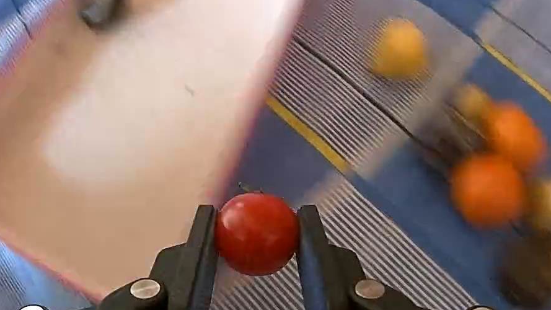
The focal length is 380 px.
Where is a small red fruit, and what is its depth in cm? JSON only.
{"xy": [256, 234], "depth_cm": 10.6}
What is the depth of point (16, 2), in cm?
33.6
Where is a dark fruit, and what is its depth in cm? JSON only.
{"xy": [534, 269], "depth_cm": 14.7}
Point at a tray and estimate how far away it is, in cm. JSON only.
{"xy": [181, 64], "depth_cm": 26.2}
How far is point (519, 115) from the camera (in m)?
0.185
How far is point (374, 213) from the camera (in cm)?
19.6
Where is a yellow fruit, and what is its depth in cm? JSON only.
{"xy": [399, 49], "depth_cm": 22.8}
